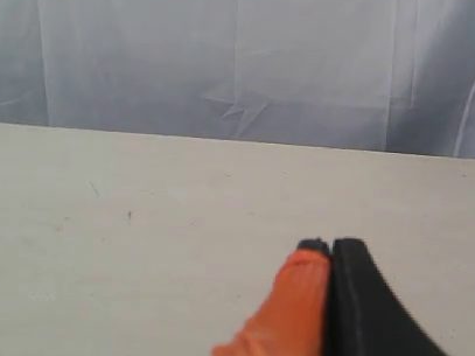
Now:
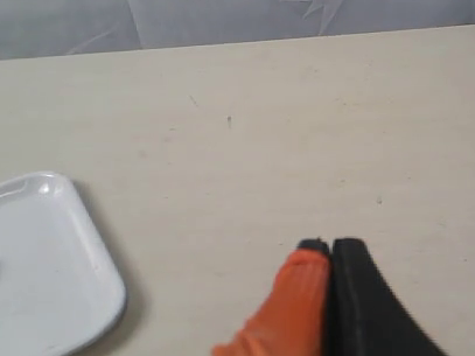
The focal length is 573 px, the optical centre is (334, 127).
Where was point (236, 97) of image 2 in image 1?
[141, 191]
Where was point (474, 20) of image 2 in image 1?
[382, 148]
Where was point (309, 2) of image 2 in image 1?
[230, 105]
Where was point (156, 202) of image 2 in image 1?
[36, 296]
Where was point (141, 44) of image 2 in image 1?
[47, 119]
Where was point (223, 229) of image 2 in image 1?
[104, 335]
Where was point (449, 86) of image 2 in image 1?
[354, 209]
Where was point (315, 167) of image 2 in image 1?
[213, 276]
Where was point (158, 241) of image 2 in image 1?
[30, 341]
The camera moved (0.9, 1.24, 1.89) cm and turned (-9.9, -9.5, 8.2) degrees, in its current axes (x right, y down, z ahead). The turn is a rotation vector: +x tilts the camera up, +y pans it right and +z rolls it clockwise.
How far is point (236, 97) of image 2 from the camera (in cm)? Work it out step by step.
Same point in image 1: (141, 191)
Lens distortion: small
With the camera's turn undone = (141, 191) rotated by (9.9, 9.5, -8.2) degrees = (247, 110)
Parallax in y = 110 - 97 = 13 px
Pixels from centre = 110 - 127 = -17 px
Depth = (focal length * move down - pixels from centre * move ahead) / parallax = (573 * 1.24 - (-17) * 1.89) / 13 = (710.52 - (-32.13)) / 13 = 742.65 / 13 = 57.1 cm
